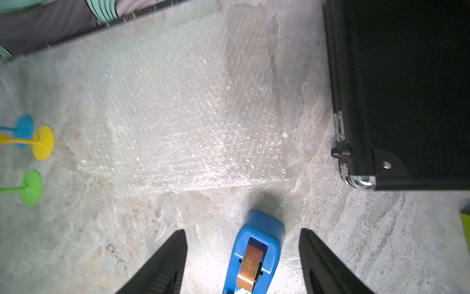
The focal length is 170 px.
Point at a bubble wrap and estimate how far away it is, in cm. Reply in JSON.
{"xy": [180, 127], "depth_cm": 28.3}
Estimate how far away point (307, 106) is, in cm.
23.3
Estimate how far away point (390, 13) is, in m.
0.165
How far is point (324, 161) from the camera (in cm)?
22.2
